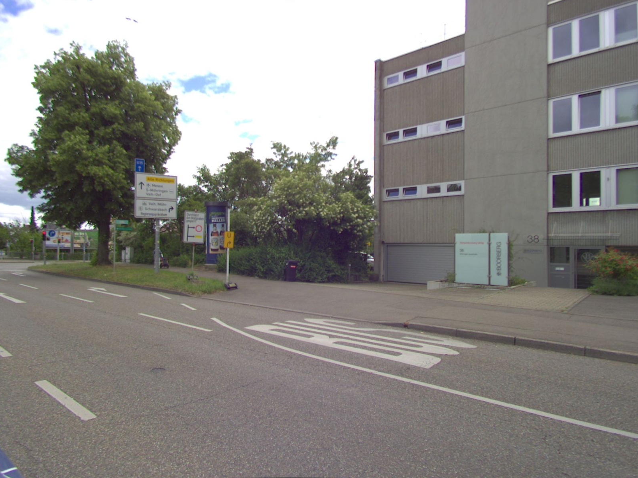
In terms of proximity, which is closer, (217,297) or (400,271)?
(217,297)

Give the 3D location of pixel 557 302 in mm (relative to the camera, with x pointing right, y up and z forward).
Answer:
(5990, -1571, 10467)

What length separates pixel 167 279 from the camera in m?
17.2

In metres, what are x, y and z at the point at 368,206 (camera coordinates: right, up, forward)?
(2.90, 1.89, 23.81)

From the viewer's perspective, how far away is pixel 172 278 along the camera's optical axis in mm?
17809

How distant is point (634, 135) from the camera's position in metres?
16.7

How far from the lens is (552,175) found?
18315 millimetres

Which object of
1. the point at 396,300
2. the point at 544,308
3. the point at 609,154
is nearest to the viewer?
the point at 544,308

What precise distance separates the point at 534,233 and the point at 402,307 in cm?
1130

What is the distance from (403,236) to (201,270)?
1266 cm

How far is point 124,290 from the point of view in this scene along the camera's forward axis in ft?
52.6

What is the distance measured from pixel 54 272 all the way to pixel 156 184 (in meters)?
12.5

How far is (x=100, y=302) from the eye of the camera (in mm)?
11630

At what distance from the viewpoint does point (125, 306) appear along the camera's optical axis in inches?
437

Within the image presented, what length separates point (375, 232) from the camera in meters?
23.4

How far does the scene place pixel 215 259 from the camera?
24.4m

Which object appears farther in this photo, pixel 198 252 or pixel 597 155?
pixel 198 252

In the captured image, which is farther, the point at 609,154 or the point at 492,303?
the point at 609,154

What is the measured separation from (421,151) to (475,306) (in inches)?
536

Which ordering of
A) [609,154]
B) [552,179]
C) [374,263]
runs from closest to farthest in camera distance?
[609,154], [552,179], [374,263]

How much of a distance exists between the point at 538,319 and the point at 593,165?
479 inches

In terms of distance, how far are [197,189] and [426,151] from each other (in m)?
17.9

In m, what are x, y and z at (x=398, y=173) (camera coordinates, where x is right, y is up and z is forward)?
(4.47, 3.60, 22.99)
